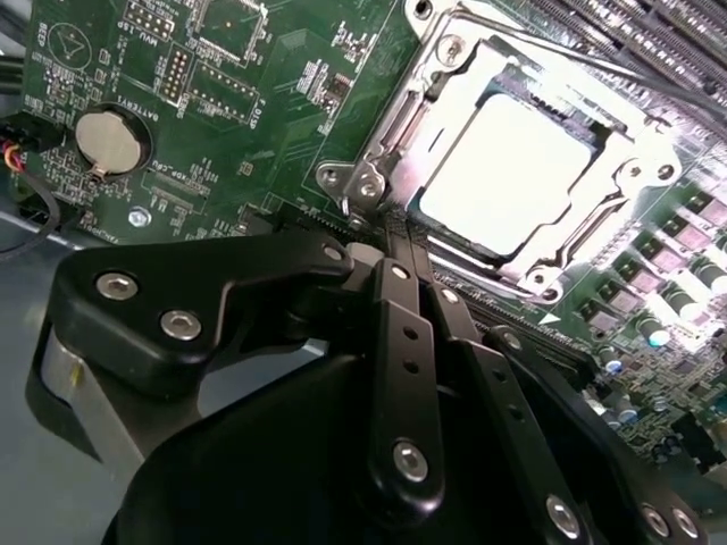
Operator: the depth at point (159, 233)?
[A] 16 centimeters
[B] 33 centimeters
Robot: A
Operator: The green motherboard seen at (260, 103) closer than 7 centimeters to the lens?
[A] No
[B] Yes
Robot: A
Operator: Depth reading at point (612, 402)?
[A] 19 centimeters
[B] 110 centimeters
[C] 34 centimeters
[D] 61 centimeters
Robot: A
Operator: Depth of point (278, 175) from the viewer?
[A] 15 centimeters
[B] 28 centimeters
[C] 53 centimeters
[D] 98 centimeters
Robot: A
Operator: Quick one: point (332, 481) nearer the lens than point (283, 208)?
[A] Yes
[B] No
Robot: A
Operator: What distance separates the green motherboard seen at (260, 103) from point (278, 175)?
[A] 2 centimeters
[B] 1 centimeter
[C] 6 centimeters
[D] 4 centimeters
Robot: A
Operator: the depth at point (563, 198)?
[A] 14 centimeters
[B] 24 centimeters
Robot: A
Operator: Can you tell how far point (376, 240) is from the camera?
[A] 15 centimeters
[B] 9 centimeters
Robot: A
